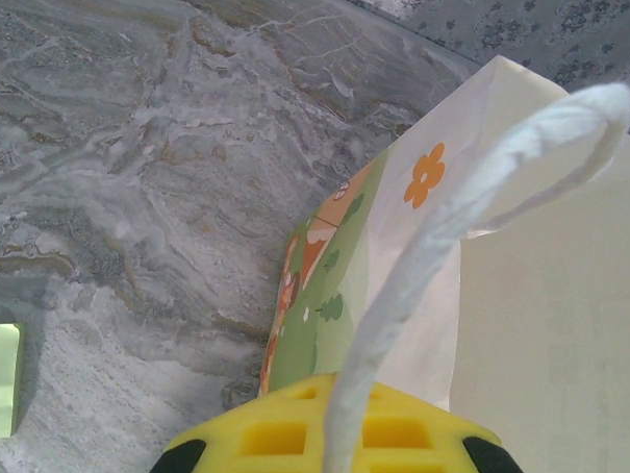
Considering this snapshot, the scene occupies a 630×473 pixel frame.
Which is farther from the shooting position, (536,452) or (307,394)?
(536,452)

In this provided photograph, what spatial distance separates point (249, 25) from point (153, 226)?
234 millimetres

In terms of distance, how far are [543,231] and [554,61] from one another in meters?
0.42

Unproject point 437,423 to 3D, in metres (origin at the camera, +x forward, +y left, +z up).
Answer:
(0.065, -0.020, -0.030)

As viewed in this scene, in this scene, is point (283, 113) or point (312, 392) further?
point (283, 113)

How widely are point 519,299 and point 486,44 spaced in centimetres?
41.9

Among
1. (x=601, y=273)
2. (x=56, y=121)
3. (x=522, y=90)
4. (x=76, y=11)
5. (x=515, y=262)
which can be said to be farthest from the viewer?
(x=76, y=11)

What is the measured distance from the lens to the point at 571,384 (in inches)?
7.46

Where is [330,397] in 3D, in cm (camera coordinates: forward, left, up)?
(7.3, -0.3, -2.9)

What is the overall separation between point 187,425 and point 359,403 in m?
0.30

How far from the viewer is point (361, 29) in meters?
0.47

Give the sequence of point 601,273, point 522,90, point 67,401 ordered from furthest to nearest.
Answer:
point 67,401 → point 601,273 → point 522,90

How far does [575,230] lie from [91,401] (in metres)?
0.34

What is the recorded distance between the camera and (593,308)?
0.19 m

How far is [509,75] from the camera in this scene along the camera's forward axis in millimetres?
132

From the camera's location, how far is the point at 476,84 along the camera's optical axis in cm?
13.9

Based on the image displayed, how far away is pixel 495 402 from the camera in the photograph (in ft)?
0.68

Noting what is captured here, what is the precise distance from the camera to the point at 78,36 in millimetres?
369

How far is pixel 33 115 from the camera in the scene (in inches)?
13.47

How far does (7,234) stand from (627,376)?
0.40 m

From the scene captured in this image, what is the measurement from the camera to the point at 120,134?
0.36 m

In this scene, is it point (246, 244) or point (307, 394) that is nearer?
point (307, 394)

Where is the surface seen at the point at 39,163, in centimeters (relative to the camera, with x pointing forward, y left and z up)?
(33.5, 22.4, 6.0)
